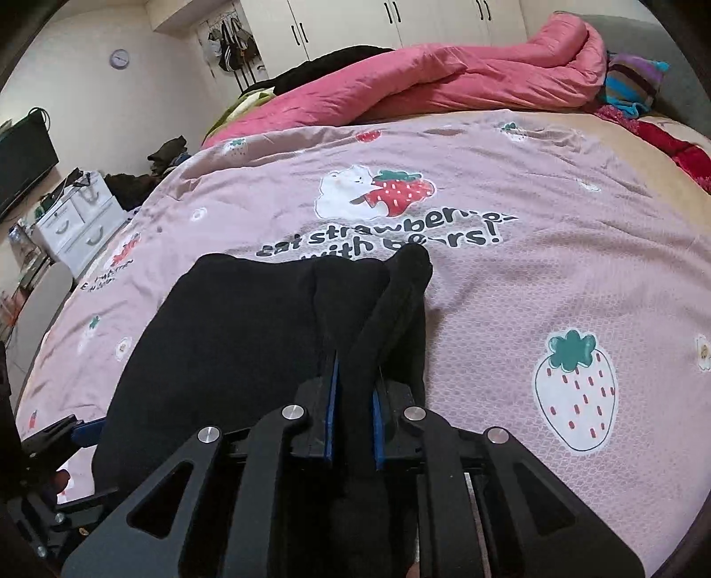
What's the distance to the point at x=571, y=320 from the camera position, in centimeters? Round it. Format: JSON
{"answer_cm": 13}
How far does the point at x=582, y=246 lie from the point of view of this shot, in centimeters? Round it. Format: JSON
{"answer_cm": 16}
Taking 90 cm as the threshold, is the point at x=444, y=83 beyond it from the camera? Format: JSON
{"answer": false}
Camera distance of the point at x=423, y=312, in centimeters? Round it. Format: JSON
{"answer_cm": 13}
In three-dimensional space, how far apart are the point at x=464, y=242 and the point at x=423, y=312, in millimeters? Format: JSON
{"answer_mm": 108}
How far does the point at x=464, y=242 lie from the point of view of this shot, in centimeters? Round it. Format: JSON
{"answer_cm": 20}
